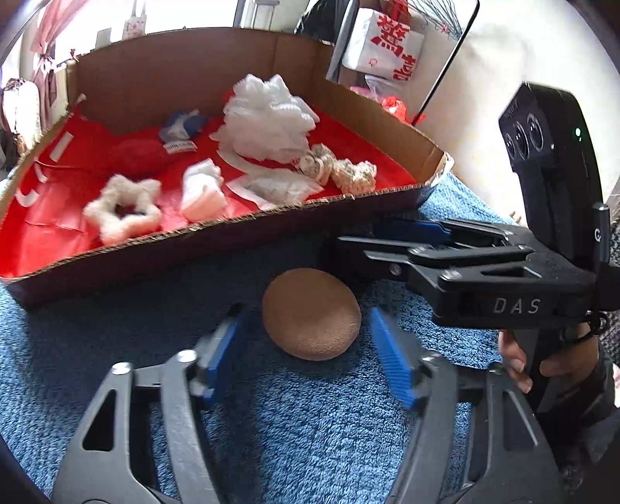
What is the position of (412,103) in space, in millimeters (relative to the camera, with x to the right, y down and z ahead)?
(519, -713, 945)

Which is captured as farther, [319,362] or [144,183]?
[144,183]

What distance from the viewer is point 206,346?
8.0cm

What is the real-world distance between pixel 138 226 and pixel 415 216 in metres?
0.24

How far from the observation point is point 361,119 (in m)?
0.26

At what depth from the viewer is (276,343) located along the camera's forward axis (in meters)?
0.11

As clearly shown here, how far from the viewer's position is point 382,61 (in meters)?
0.78

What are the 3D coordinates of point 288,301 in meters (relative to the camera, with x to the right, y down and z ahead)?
(-0.010, 0.028, 0.125)

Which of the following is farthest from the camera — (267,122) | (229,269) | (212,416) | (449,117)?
(449,117)

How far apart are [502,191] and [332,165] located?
0.95m

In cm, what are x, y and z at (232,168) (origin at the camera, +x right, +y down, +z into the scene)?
(-6.9, -7.2, 20.3)

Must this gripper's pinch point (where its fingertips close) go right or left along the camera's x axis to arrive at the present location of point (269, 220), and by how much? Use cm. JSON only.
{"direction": "left", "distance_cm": 1.9}

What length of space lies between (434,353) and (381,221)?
124 millimetres

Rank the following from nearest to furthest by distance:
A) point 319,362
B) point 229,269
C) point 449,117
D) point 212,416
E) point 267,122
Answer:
point 212,416 → point 319,362 → point 229,269 → point 267,122 → point 449,117

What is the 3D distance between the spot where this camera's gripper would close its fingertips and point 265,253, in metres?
0.04

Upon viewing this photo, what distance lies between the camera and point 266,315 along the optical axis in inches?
4.66

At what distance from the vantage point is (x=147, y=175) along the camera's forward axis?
168 mm

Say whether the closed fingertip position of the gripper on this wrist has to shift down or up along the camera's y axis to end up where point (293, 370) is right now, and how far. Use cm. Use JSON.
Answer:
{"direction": "down", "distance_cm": 2.5}

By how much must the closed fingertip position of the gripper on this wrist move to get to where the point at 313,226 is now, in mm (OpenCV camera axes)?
(4, -49, 23)

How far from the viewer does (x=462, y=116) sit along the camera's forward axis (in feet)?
2.52

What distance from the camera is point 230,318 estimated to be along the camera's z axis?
100mm

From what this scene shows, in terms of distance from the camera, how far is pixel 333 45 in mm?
250

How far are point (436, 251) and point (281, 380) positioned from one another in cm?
9.3

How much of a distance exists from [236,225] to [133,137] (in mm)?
258

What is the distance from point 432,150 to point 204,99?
0.29m

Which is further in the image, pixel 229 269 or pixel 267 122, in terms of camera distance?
pixel 267 122
